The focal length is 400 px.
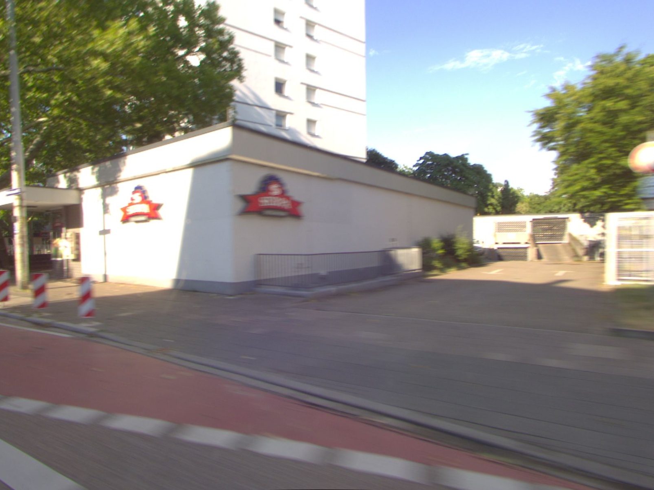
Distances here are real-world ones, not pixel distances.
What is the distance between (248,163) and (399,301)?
5441 mm

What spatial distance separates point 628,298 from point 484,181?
196 feet

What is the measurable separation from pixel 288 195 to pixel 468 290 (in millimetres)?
6203

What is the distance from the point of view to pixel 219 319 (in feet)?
26.2

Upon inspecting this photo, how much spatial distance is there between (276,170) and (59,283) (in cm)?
963

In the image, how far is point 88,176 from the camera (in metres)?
15.4

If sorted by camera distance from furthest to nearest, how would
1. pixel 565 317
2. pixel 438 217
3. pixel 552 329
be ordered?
pixel 438 217, pixel 565 317, pixel 552 329

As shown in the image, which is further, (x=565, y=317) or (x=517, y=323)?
(x=565, y=317)

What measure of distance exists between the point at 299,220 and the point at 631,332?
9052 millimetres

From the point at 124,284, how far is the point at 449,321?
11.1m

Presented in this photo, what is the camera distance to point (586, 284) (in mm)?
13630

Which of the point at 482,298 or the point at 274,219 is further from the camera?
the point at 274,219

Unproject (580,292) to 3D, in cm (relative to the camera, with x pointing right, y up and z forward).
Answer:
(718, -130, 1149)

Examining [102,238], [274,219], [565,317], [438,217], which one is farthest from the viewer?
[438,217]

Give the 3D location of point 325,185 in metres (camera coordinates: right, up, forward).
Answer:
(-0.04, 2.02, 14.18)

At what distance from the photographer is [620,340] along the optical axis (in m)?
5.83

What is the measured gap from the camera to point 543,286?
44.8 feet

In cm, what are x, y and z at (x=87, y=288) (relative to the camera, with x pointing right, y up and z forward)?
(-459, -80, 759)

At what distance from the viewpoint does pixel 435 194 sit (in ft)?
73.2

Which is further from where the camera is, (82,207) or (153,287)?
(82,207)

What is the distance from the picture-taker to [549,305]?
9.18 m

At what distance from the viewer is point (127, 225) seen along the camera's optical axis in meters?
14.0

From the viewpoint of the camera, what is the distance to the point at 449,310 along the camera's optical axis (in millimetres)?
8466
